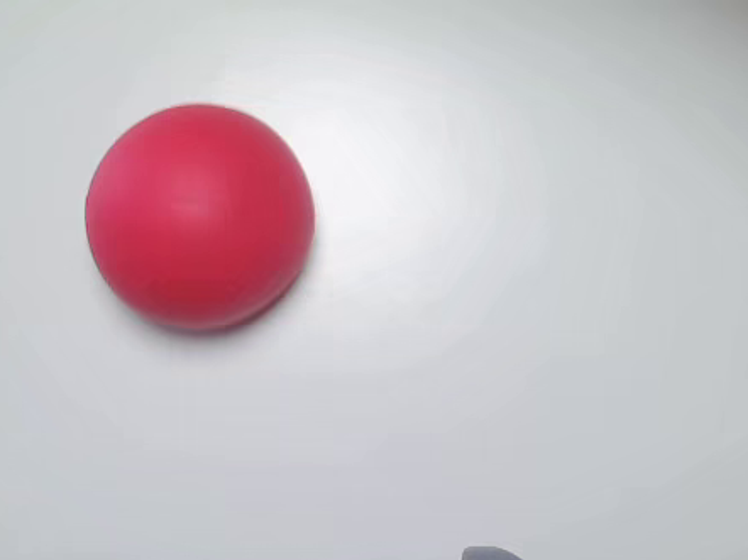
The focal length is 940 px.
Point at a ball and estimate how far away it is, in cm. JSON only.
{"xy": [200, 214], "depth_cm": 21.0}
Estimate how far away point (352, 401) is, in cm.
27.6
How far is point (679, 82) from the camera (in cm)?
27.8
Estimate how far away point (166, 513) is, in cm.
27.5
